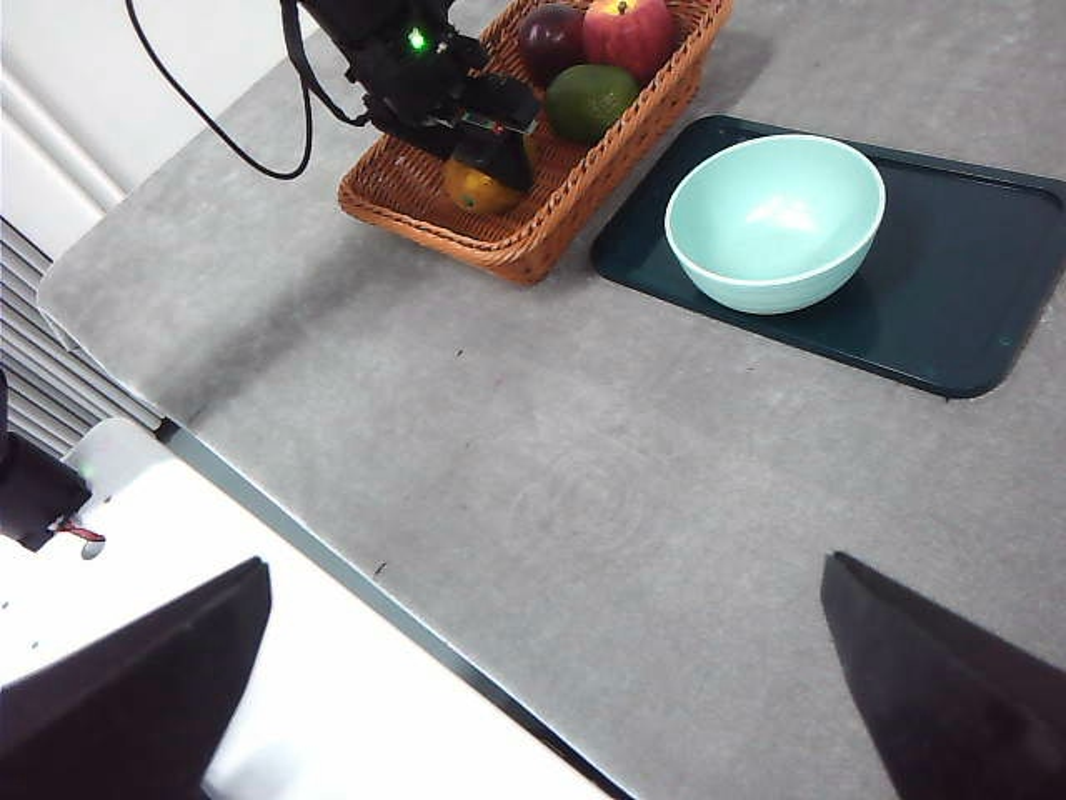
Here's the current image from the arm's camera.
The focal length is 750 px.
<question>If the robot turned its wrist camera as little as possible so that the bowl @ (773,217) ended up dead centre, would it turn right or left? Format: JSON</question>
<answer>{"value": "right"}</answer>
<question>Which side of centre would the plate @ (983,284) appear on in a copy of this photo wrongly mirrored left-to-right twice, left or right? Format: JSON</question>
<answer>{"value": "right"}</answer>
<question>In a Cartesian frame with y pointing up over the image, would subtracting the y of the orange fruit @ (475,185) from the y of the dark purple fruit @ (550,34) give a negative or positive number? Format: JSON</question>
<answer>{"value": "positive"}</answer>
